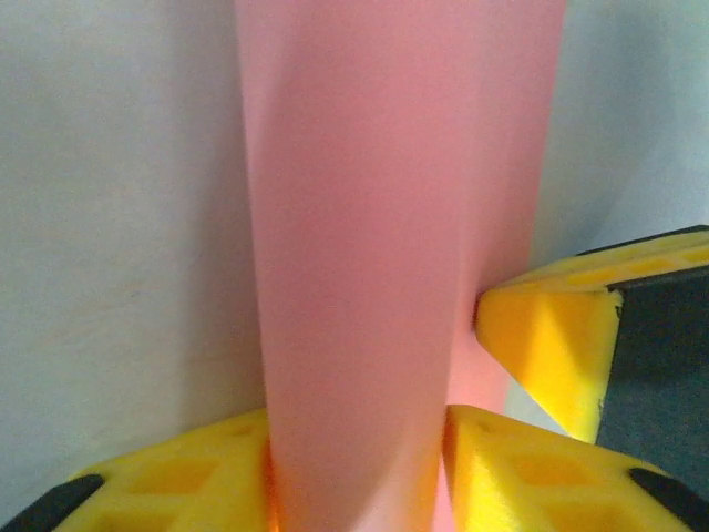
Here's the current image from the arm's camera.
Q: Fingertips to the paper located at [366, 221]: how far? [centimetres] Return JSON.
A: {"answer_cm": 5.1}
